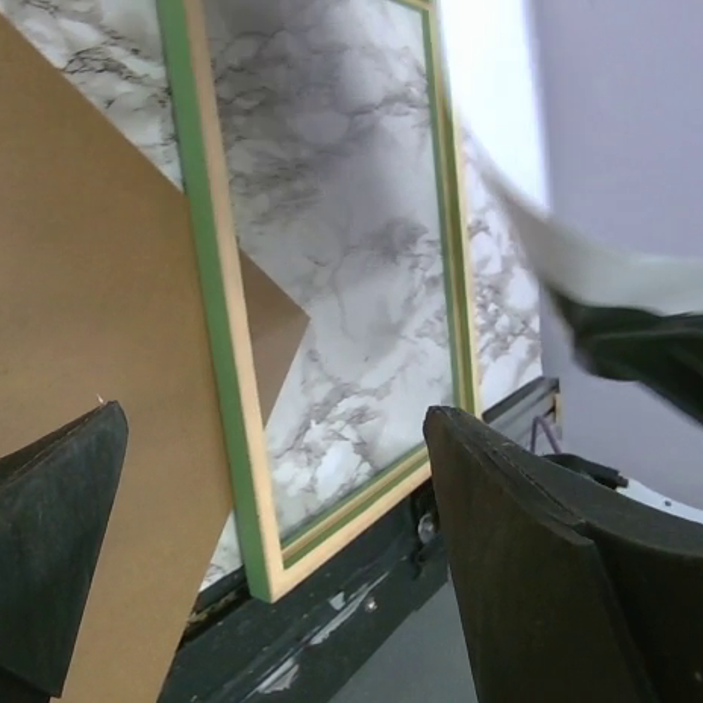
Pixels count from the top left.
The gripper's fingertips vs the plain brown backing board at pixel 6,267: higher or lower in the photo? Lower
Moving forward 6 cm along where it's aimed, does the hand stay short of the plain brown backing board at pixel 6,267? Yes
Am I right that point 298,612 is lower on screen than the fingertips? Yes
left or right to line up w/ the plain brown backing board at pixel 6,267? Left
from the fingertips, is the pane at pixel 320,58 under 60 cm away Yes
